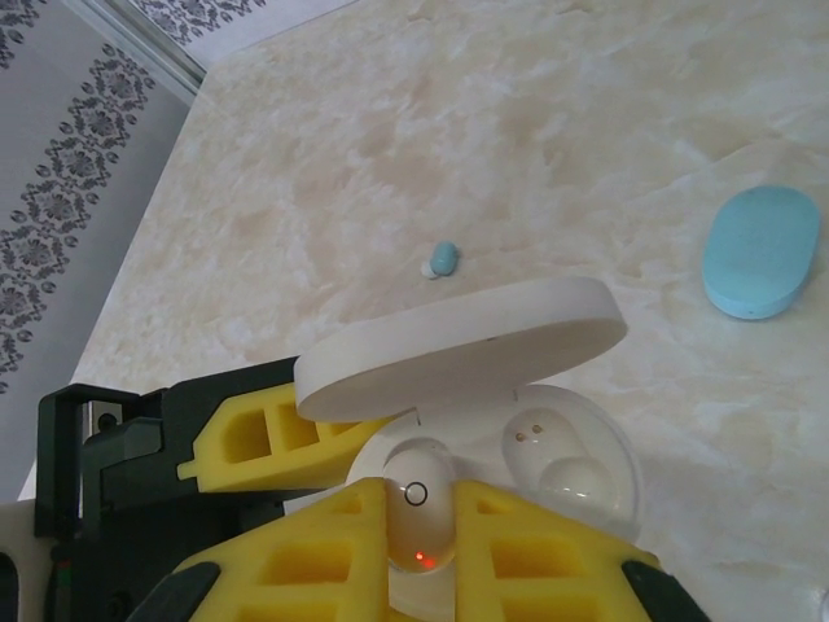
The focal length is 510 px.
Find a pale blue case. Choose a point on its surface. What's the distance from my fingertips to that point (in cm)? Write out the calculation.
Where the fingertips would meet: pixel (418, 509), depth ≈ 9.3 cm
Pale blue case: pixel (760, 246), depth ≈ 21.9 cm
Forward = object depth - fingertip depth = 21.9 - 9.3 = 12.6 cm
Right of the fingertips ≈ 15.0 cm
Down from the fingertips ≈ -6.6 cm
Distance = √(forward² + right² + down²) = √(12.6² + 15.0² + (-6.6)²) = 20.7 cm
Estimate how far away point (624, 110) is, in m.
0.31
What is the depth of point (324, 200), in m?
0.44
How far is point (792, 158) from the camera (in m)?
0.25
